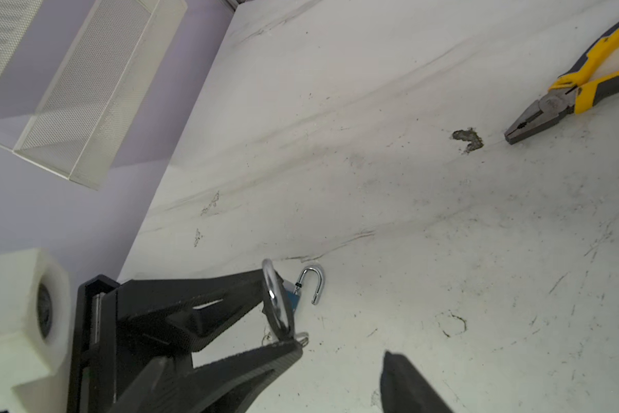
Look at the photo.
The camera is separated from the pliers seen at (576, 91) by 29.6 cm.
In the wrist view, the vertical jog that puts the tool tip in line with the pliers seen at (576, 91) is 1.4 cm up.
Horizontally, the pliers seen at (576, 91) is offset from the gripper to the right.
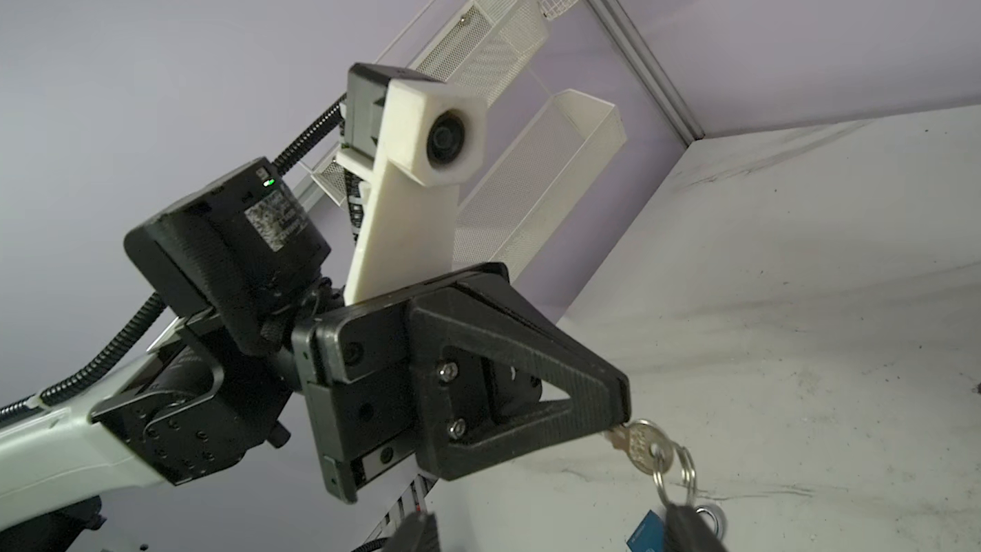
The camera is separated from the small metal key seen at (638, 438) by 14.3 cm.
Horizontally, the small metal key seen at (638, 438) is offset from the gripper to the right.
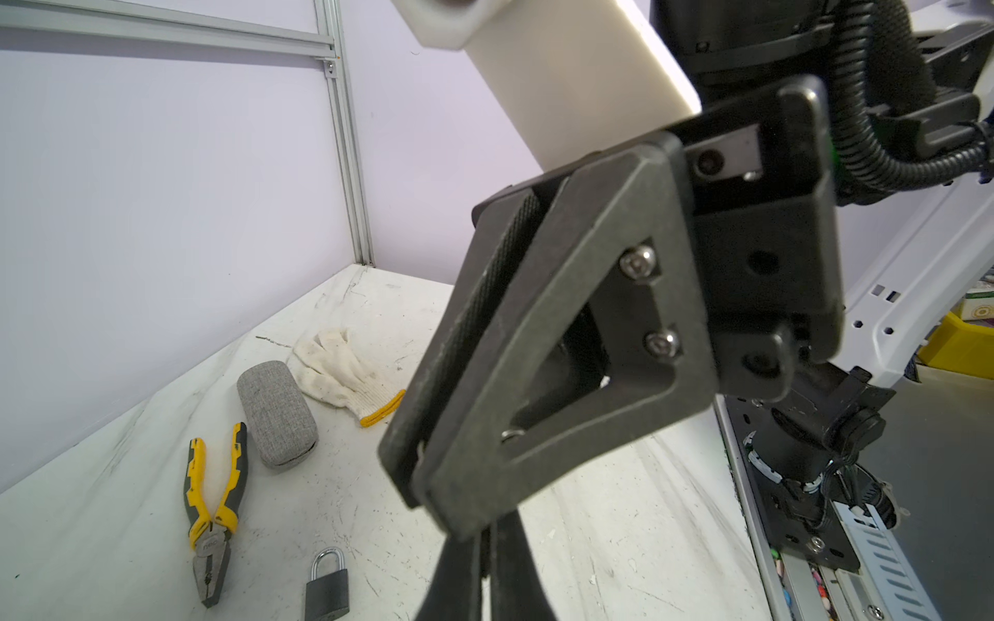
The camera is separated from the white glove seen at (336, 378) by 47.8 cm.
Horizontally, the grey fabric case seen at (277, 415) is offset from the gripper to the left.
